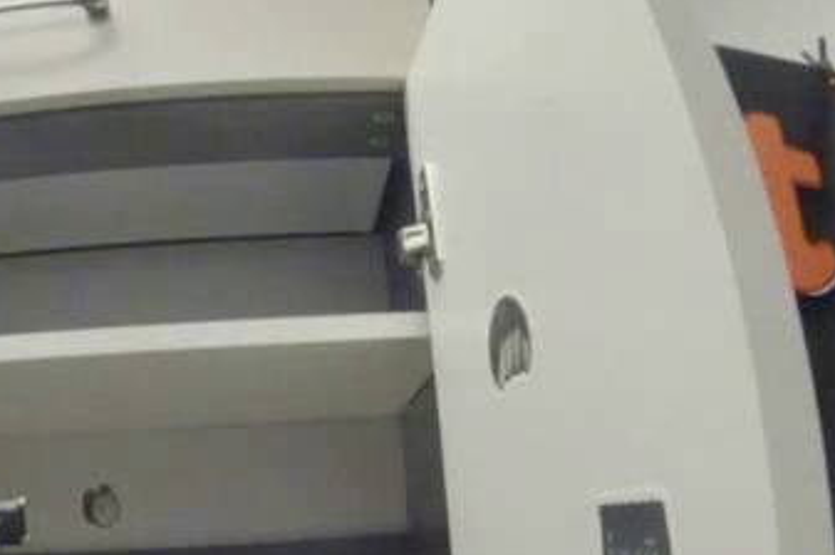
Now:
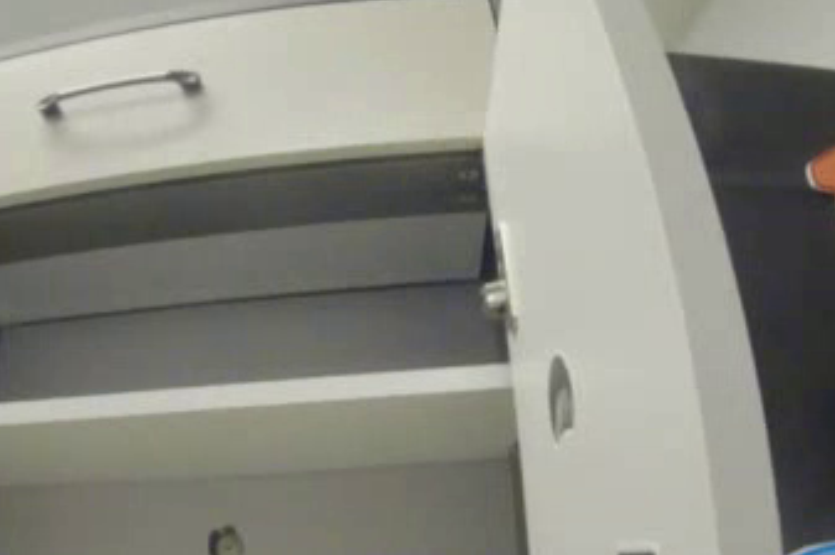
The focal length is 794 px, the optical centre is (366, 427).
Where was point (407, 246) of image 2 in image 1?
[298, 192]
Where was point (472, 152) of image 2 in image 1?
[391, 93]
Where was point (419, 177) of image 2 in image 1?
[327, 117]
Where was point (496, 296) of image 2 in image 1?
[418, 239]
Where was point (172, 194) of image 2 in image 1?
[66, 123]
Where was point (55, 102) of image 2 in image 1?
out of view
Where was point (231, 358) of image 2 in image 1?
[107, 307]
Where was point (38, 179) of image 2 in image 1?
out of view
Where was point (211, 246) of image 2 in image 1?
[98, 185]
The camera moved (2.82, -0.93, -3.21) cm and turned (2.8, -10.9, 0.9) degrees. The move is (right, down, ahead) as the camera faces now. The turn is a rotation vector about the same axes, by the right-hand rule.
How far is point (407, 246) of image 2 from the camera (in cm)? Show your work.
In image 1: (298, 192)
Lens distortion: too large to triangulate
Depth ≈ 61.3 cm
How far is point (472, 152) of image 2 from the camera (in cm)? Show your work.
In image 1: (391, 93)
Lens distortion: too large to triangulate
Depth ≈ 46.3 cm
